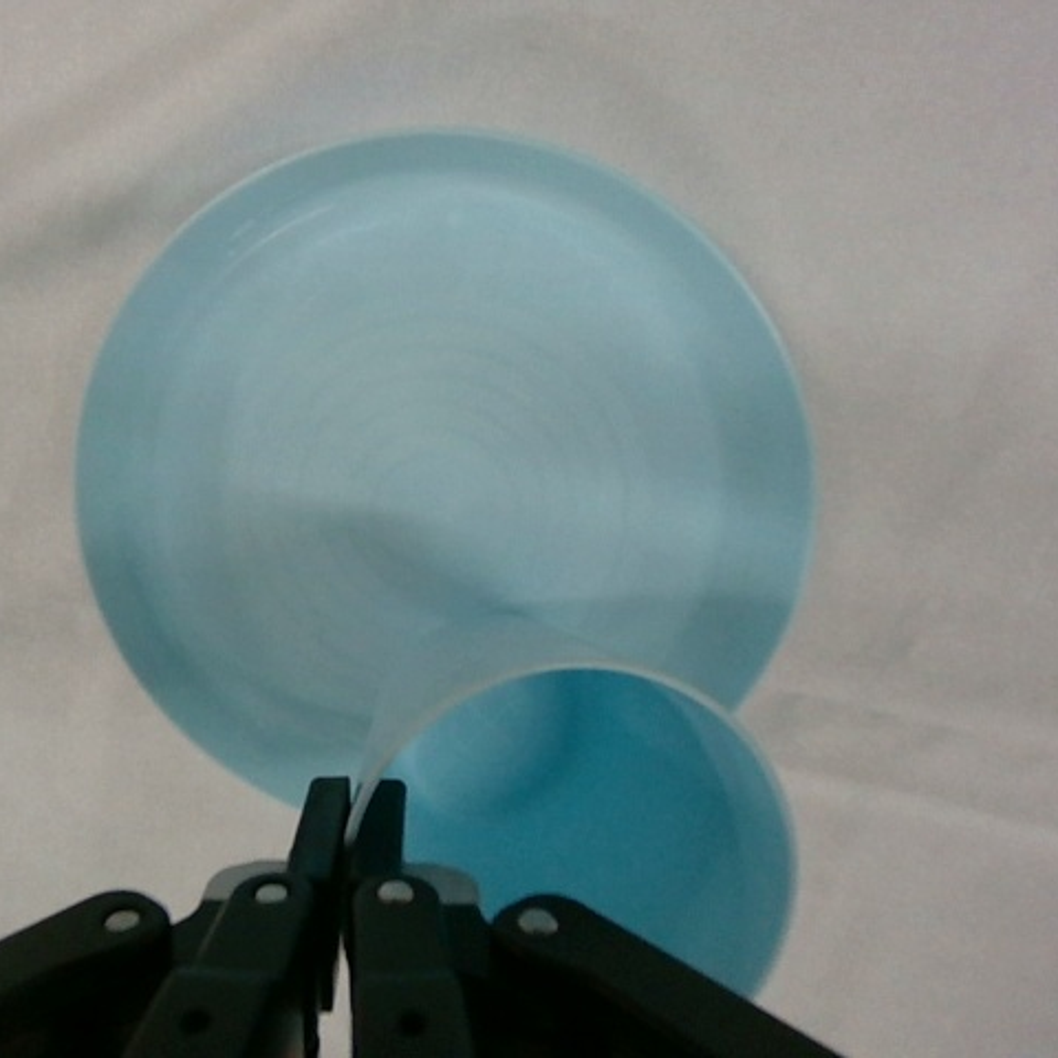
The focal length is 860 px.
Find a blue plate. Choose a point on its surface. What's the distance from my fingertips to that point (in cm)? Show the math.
Where the fingertips would meet: at (354, 861), depth ≈ 16.4 cm
Blue plate: at (437, 380), depth ≈ 21.7 cm
Ahead = object depth - fingertip depth = 21.7 - 16.4 = 5.3 cm
Right of the fingertips ≈ 1.8 cm
Down from the fingertips ≈ -10.2 cm
Distance = √(ahead² + right² + down²) = √(5.3² + 1.8² + (-10.2)²) = 11.6 cm
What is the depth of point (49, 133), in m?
0.211
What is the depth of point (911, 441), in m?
0.213
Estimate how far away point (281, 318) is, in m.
0.216
